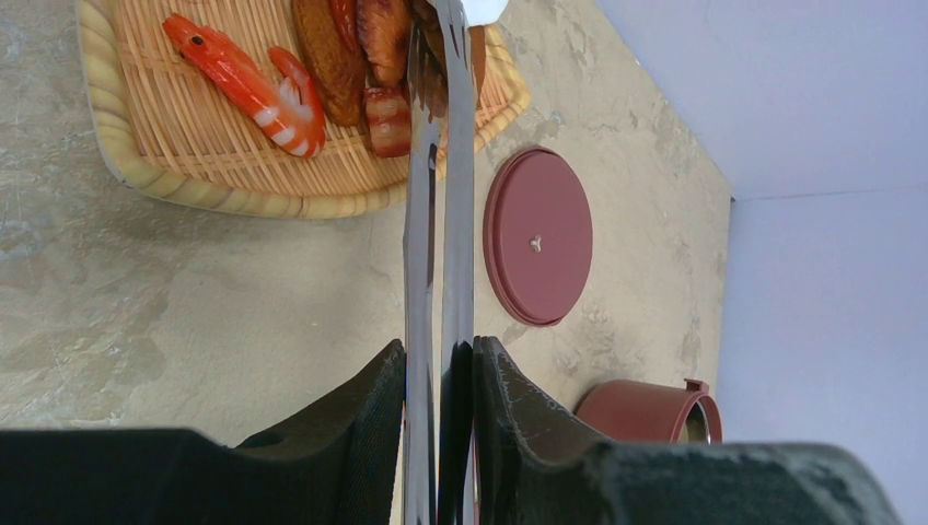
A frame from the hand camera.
**If someone said the camera shows the shrimp on the gripper's right, would you disagree or agree?**
disagree

**Which way should a virtual pan shift the view, right or left, so that the shrimp drifts toward the edge?**
right

